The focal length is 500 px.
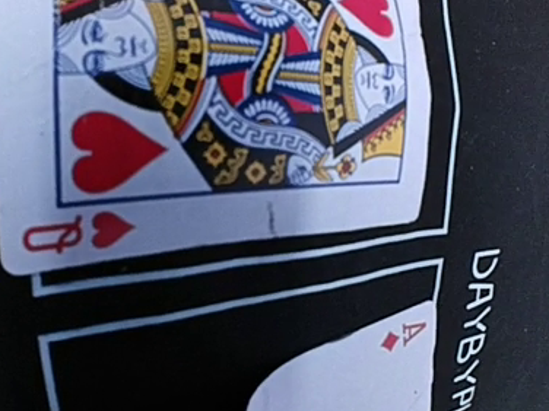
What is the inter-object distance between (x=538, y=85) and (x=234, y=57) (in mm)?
108

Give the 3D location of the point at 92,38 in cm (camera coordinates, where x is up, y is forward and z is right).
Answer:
(2.5, 6.6, -2.6)

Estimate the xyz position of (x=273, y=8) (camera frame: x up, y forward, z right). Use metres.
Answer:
(0.035, 0.083, 0.000)

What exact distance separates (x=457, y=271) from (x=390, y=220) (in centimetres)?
3.3

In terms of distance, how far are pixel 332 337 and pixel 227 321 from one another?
1.03 inches

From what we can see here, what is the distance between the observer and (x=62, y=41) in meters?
0.064

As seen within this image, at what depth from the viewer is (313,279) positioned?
9.6 centimetres

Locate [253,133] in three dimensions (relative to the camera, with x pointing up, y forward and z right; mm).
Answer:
(12, 82, -3)

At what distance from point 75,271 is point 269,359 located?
42 millimetres

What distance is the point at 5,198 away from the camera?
61 millimetres

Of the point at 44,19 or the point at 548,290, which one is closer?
the point at 44,19

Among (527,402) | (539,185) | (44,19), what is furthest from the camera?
(527,402)

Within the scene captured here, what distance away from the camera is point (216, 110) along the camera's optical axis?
0.255 ft

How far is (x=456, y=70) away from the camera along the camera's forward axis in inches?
4.53

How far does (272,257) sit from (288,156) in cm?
1.8

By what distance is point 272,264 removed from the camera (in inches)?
3.52

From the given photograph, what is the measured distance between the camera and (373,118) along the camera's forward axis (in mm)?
98

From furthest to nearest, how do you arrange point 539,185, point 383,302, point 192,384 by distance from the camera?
1. point 539,185
2. point 383,302
3. point 192,384

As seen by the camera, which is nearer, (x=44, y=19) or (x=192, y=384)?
(x=44, y=19)

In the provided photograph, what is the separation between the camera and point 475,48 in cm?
11.9

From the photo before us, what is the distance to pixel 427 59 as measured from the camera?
0.109 metres

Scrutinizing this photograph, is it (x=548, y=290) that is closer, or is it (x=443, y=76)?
(x=443, y=76)
